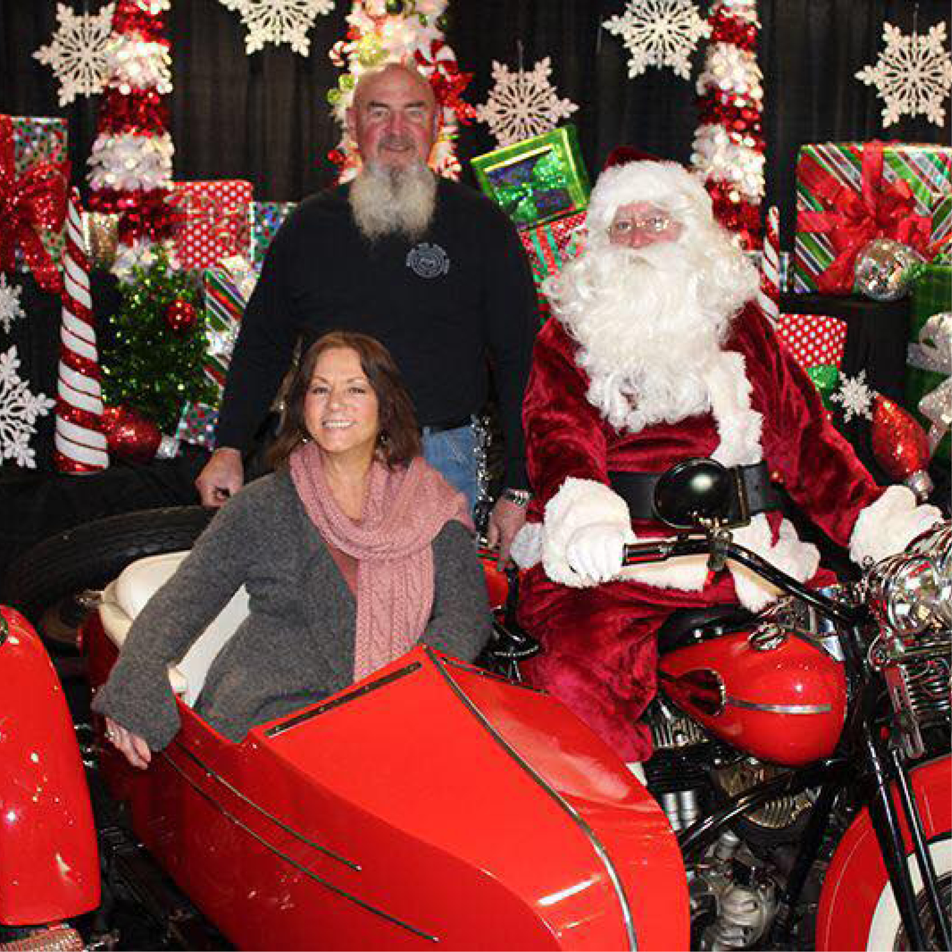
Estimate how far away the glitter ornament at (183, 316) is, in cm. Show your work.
Edge pixels: (180, 298), (180, 334)
Real size ≈ 18.5 cm
Size in pixels = 334 − 298 = 36 px
Focal length ≈ 1310 px
Distance = focal length × real size ÷ size in pixels = 1310 × 18.5 ÷ 36 = 673.2 cm
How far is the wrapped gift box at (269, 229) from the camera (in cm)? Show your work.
Edge pixels: (294, 202), (256, 265)
Real size ≈ 44.2 cm
Size in pixels = √((294 − 256)² + (265 − 202)²) = 74 px
Distance = focal length × real size ÷ size in pixels = 1310 × 44.2 ÷ 74 = 782.5 cm
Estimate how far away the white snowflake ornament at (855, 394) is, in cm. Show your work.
Edge pixels: (845, 374), (845, 422)
Real size ≈ 28.4 cm
Size in pixels = 422 − 374 = 48 px
Distance = focal length × real size ÷ size in pixels = 1310 × 28.4 ÷ 48 = 775.1 cm
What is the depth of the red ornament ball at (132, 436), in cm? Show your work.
Edge pixels: (104, 434), (161, 434)
Real size ≈ 28.4 cm
Size in pixels = 161 − 104 = 57 px
Distance = focal length × real size ÷ size in pixels = 1310 × 28.4 ÷ 57 = 652.7 cm
